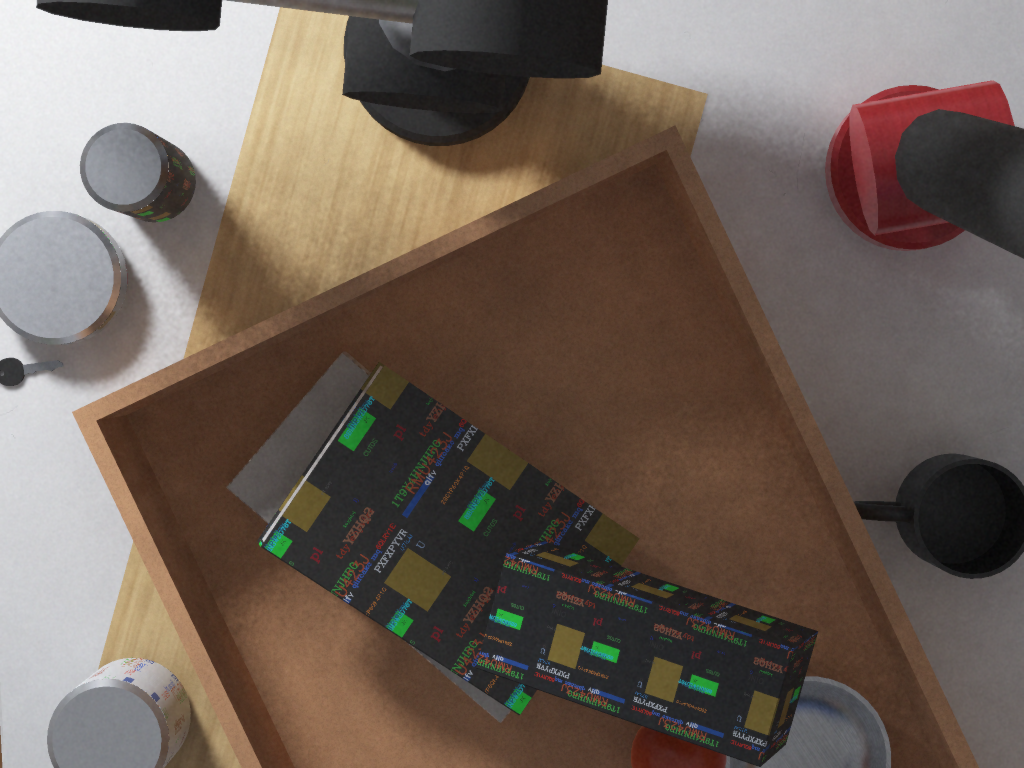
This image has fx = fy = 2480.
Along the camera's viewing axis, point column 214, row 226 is 160 centimetres out.
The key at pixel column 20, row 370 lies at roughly 160 centimetres from the camera.
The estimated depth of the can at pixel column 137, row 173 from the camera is 147 centimetres.
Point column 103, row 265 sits 157 centimetres from the camera.
